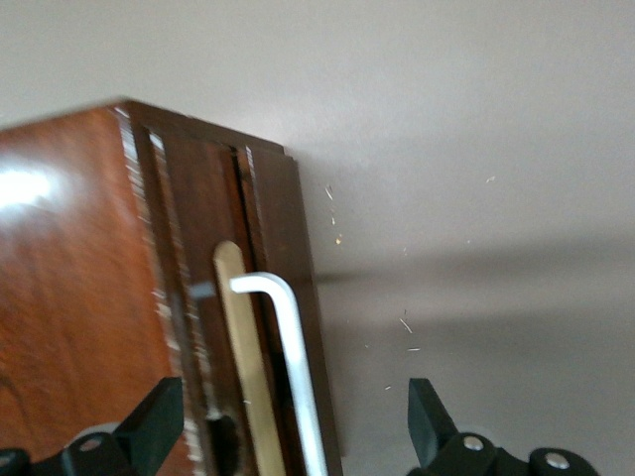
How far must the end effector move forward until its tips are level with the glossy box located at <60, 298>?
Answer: 1.4 centimetres
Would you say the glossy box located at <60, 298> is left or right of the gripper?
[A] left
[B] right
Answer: [A]
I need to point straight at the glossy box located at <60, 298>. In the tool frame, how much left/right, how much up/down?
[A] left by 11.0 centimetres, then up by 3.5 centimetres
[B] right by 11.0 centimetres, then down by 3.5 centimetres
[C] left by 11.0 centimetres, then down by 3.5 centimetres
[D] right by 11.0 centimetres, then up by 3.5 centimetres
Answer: [A]
